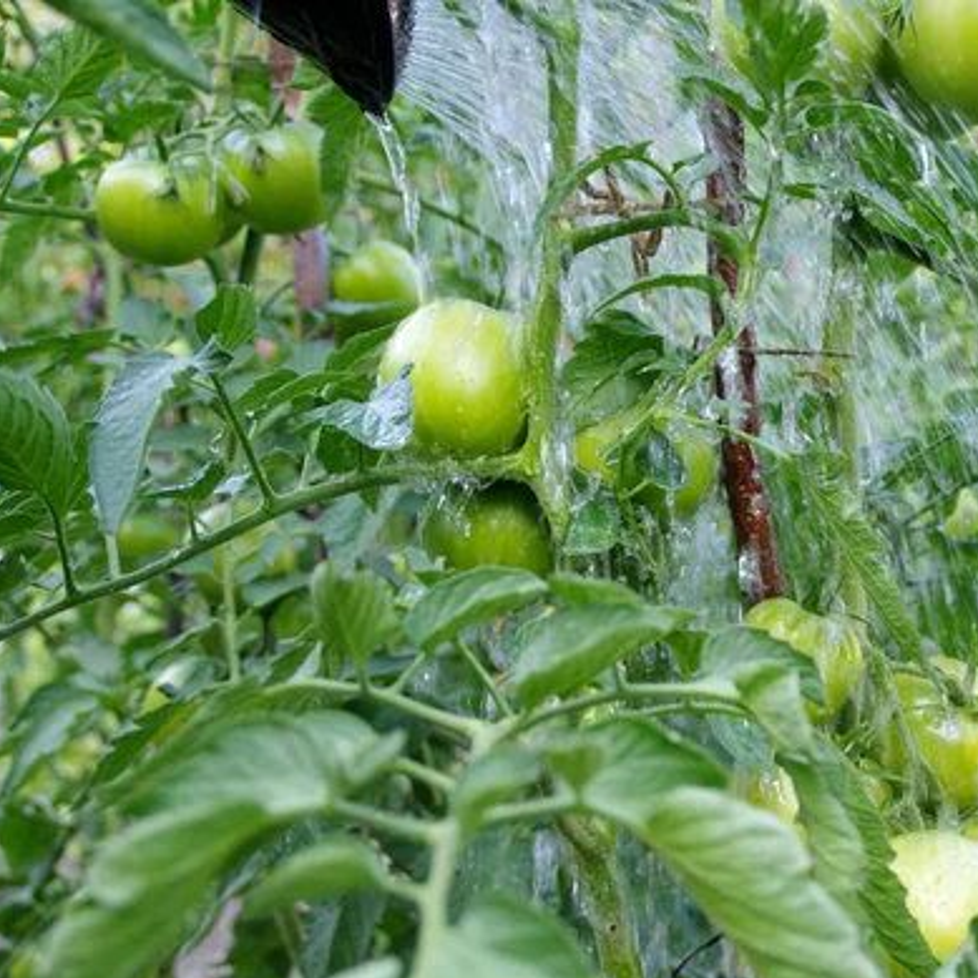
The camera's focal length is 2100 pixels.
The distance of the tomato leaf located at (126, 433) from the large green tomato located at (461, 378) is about 14 cm.
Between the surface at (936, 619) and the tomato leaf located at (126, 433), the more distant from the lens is the surface at (936, 619).
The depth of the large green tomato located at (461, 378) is 88 cm.
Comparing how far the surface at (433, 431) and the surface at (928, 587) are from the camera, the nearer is the surface at (433, 431).
